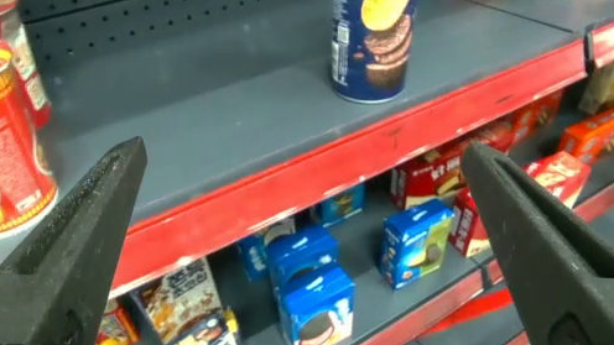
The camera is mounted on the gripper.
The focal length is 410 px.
[request] Is the spot at (322, 343) less than 400 mm away from where the picture was taken?
[reply] no
[request] Determine the additional camera distance of the spot at (222, 29) over the spot at (608, 336).
[reply] 418 mm
[request] From where this photo was taken, how far away is the spot at (427, 294)?
[reply] 656 mm
